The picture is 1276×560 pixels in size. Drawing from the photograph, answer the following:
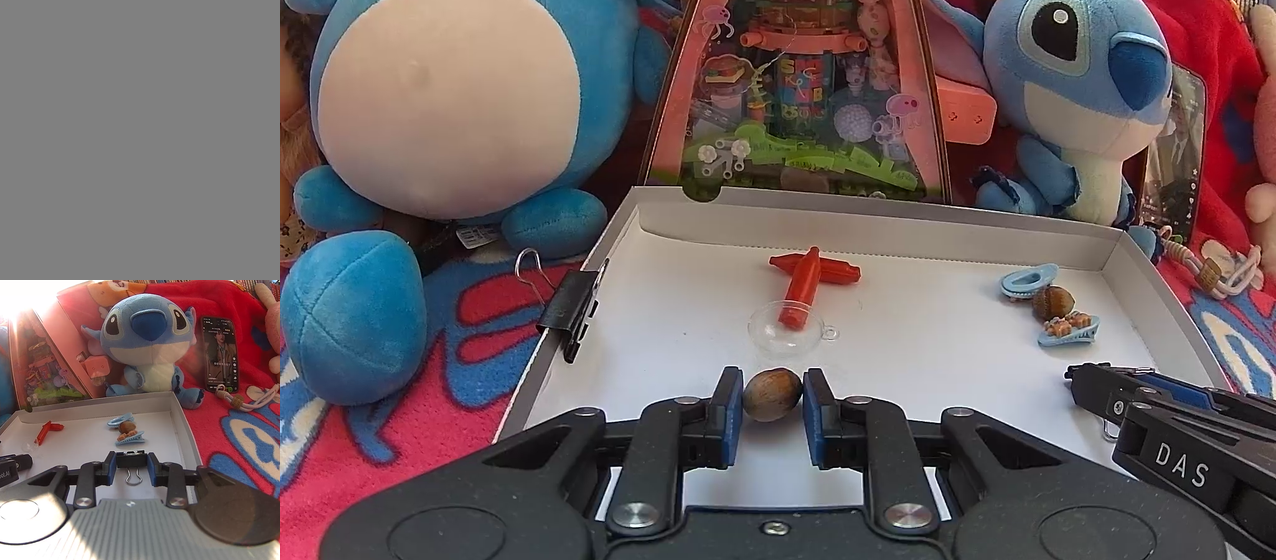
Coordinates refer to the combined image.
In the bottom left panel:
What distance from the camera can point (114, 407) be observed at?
24.4 cm

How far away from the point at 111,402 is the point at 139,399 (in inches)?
1.69

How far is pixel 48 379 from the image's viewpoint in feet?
0.796

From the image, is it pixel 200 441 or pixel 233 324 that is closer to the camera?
pixel 200 441

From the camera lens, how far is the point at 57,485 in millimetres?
64

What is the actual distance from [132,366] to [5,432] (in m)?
0.258

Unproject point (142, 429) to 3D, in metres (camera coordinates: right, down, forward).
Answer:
(0.003, 0.014, 0.219)

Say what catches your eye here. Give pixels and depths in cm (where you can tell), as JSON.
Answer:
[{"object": "clear half-sphere", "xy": [29, 446]}, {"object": "acorn", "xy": [127, 426], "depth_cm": 20.6}, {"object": "phone", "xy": [221, 355], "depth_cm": 27.9}, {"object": "corded strap", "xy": [245, 403]}, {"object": "black binder clip", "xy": [131, 460], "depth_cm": 15.2}, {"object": "shallow white box lid", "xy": [101, 405], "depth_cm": 24.2}]

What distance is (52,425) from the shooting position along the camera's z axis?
0.233 m

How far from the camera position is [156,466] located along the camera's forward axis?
0.337 feet

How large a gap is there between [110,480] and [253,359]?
39.4 cm

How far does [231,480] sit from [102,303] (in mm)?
343

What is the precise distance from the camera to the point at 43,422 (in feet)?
0.844

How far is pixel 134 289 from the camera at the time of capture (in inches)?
9.79

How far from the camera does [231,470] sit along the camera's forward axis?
15.1 cm

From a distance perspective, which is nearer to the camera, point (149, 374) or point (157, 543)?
point (157, 543)

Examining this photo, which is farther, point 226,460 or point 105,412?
point 105,412

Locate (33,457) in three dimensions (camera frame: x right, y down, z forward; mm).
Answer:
(-154, 55, 191)
